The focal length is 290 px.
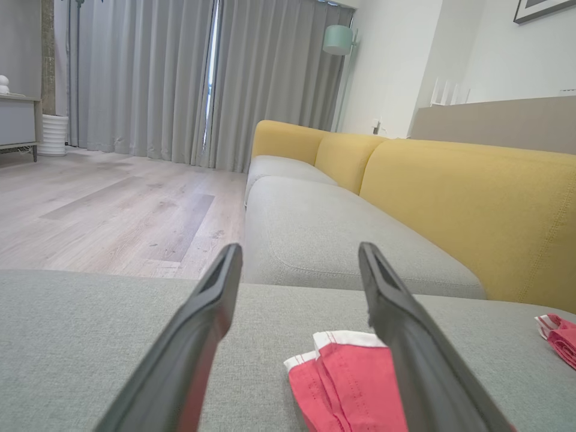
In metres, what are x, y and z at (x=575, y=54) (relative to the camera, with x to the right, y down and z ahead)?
(1.193, -0.674, 1.144)

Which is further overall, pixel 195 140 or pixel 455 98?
pixel 195 140

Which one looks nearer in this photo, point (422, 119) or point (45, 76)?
point (422, 119)

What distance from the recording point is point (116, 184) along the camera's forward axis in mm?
2152

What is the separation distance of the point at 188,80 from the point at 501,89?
298.3 centimetres

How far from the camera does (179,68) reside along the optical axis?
3.265m

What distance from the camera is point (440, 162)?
1.034 meters

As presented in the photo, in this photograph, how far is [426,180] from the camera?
3.541 ft

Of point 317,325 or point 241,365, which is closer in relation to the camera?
point 241,365

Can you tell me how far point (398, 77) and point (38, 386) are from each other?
2368 mm

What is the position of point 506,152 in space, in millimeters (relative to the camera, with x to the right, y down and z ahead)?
(626, -182, 814)

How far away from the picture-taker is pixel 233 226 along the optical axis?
1728 millimetres

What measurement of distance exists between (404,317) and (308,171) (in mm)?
1973

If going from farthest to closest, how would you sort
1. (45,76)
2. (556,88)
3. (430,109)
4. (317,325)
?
(45,76) → (430,109) → (556,88) → (317,325)

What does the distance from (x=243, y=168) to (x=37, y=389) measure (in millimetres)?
3497

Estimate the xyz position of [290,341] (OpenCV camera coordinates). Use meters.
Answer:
(0.002, 0.131, 0.301)

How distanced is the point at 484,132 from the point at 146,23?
340.5cm

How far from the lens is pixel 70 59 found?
10.157ft

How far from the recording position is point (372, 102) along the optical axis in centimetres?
246.7

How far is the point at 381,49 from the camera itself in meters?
2.420

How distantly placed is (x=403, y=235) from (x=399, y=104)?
1476 mm

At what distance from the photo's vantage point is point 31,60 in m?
2.519

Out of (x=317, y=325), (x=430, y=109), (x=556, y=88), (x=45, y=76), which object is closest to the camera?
(x=317, y=325)
